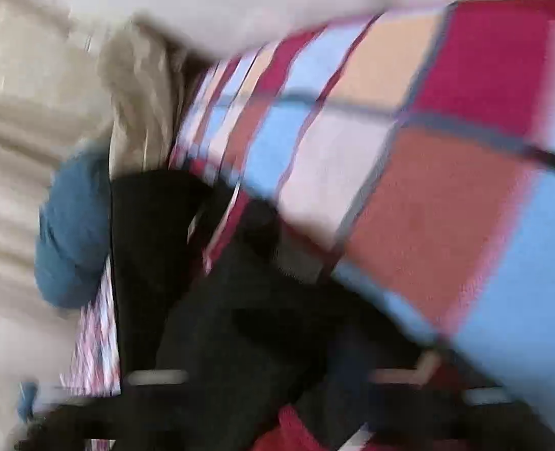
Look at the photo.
the point at <511, 235> camera range (mm): 72
distance from camera to the point at <282, 5> (mm): 229
closer to viewer the point at <542, 250> vs the point at <230, 54>: point at <542, 250>
which farther the point at <22, 293> or the point at <399, 219>: point at <22, 293>
the point at <244, 286> depth (from camera) (mm): 120
the point at <230, 54> to the point at <542, 250> dist (mm): 481
